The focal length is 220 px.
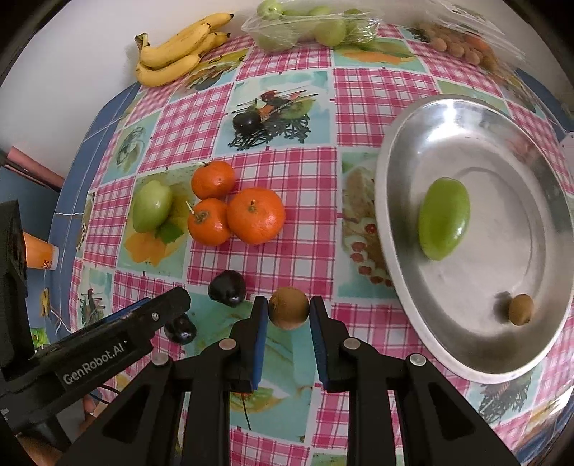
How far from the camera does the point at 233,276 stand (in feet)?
0.486

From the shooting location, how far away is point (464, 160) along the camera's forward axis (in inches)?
5.28

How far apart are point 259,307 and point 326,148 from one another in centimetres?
13.5

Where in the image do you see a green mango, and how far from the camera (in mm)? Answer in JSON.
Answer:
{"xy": [444, 218], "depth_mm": 108}

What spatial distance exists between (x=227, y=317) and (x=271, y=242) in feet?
0.219

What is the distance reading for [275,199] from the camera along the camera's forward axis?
5.54 inches

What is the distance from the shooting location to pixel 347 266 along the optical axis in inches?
5.72

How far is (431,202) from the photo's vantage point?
0.114 meters

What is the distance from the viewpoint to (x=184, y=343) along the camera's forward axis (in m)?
0.148

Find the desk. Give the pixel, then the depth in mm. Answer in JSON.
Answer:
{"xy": [358, 93], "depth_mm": 171}

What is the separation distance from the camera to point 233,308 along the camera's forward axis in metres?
0.159

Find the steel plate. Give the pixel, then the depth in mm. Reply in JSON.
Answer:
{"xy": [401, 286], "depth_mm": 104}

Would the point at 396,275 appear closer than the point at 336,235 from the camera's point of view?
Yes

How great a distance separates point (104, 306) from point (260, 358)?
0.833 feet

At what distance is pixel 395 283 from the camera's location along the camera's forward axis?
0.106 m

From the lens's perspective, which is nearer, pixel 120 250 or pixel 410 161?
pixel 410 161

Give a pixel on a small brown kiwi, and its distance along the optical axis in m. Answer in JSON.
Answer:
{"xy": [288, 307], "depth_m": 0.115}

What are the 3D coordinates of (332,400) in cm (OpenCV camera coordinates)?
(3.2, 10.8, 12.5)

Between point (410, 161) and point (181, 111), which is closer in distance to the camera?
point (410, 161)

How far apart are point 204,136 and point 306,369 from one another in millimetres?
241

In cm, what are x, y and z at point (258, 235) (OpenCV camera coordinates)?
(-1.7, -0.7, 13.9)
